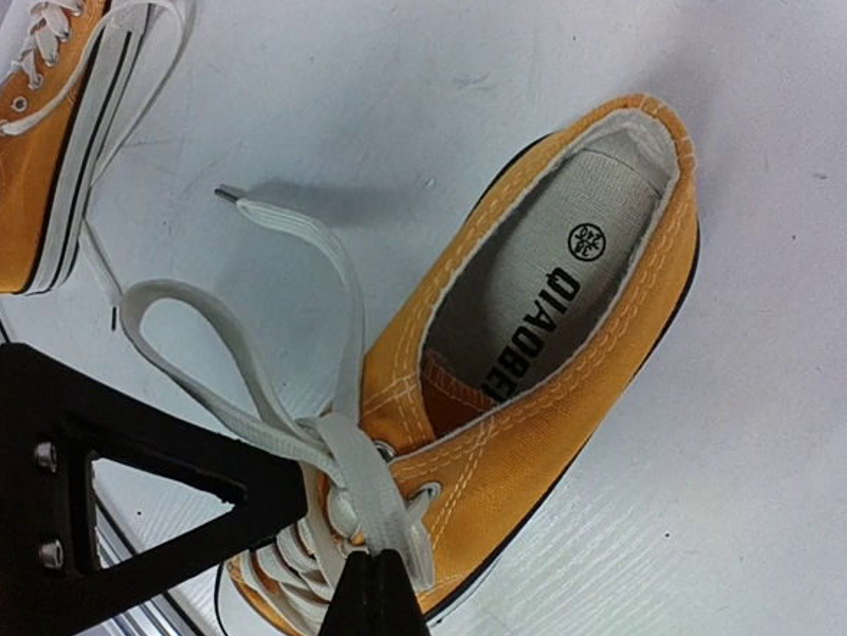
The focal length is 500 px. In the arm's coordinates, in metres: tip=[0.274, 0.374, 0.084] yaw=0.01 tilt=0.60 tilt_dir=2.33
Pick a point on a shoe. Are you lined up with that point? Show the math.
Shoe: pixel (39, 128)
Spot straight below the gripper: (422, 525)
Error right in the picture ≈ -0.231 m
Error up in the picture ≈ 0.155 m
Picture right, in the arm's axes = (cos(yaw), sin(yaw)) = (cos(0.01), sin(0.01)) = (1.000, 0.010)
Picture up, in the arm's axes = (-sin(yaw), cos(yaw)) = (-0.010, 1.000)
Move = error right × picture right + error up × picture up = -0.231 × (1.000, 0.010) + 0.155 × (-0.010, 1.000) = (-0.233, 0.153) m
Goal = tip + move = (0.274, 0.374) + (-0.233, 0.153) = (0.041, 0.527) m
Distance to move = √((-0.233)² + 0.153²) = 0.279 m
Lined up (within 0.02 m)? 0.279 ≥ 0.02, so no
